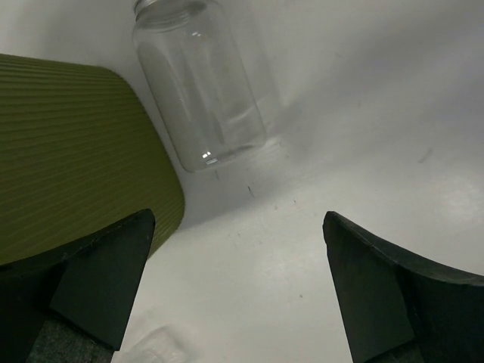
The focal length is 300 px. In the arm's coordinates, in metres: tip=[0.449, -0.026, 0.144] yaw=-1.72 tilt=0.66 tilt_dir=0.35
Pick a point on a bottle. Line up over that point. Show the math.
Bottle: at (189, 56)
Going straight down, the gripper lands at: (291, 162)
Gap right in the picture ≈ -0.093 m
Gap up in the picture ≈ 0.088 m
Picture right, in the arm's axes = (cos(yaw), sin(yaw)) = (cos(-1.72), sin(-1.72)) = (-0.149, -0.989)
Picture up, in the arm's axes = (-sin(yaw), cos(yaw)) = (0.989, -0.149)
Move = gap right · picture right + gap up · picture up = -0.093 · (-0.149, -0.989) + 0.088 · (0.989, -0.149) = (0.101, 0.079) m
Goal = tip + move = (0.449, -0.026) + (0.101, 0.079) = (0.550, 0.053) m
Length of the move = √(0.101² + 0.079²) = 0.128 m
Lined up to begin with (within 0.02 m)? 0.128 ≥ 0.02, so no
